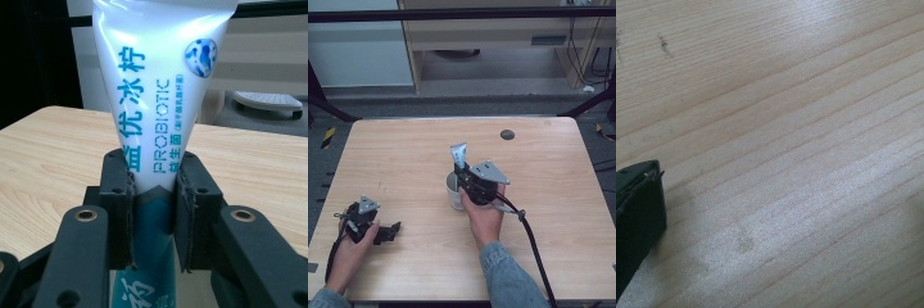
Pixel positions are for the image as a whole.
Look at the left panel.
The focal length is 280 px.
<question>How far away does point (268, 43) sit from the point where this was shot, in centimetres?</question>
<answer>118.3</answer>
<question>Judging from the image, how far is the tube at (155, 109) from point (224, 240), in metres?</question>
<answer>0.041</answer>
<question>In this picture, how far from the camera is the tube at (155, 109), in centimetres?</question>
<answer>8.4</answer>
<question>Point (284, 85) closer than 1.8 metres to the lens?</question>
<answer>Yes.</answer>
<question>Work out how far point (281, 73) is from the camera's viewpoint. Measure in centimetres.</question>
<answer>122.5</answer>
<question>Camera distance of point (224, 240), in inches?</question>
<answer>2.8</answer>
